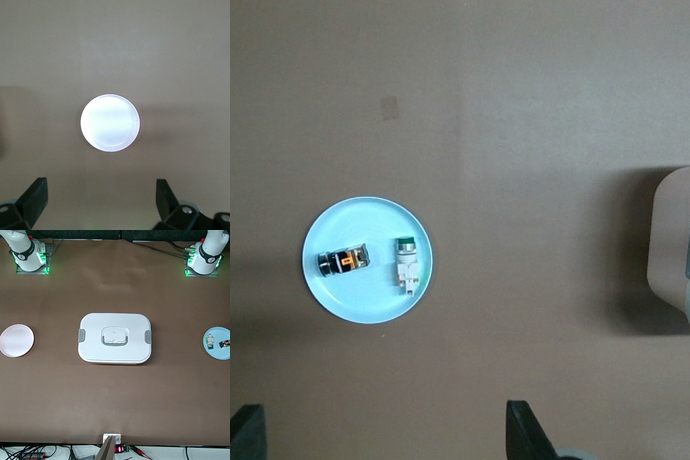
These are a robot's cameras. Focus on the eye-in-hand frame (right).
How deep is the blue plate at (360, 301) relative to the fingertips, in the gripper's pointing direction, in cm? Reply in plain English.
The axial distance from the jaws to the blue plate at (360, 301) is 44.0 cm.

Could you work out how far sideways the hand must move to line up with the blue plate at (360, 301), in cm? Reply in plain English.
Seen from the wrist camera, the blue plate at (360, 301) is offset from the fingertips by 7.1 cm left.

